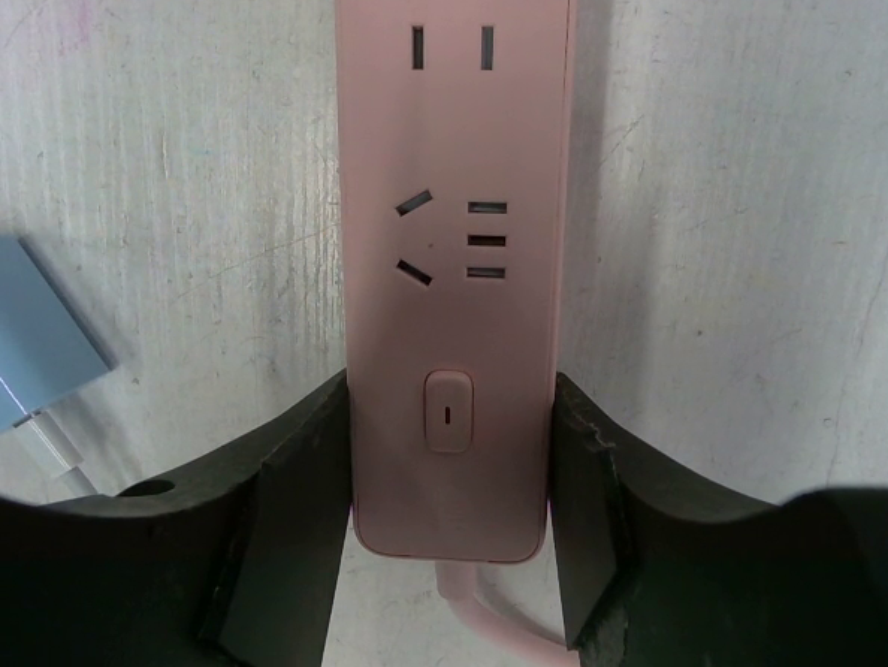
Compute the distance along the gripper's forward axis from the finger tips to the pink power strip @ (456, 36). Give it in centimetres. A rough figure will do. Write numbers in words.
Two centimetres.
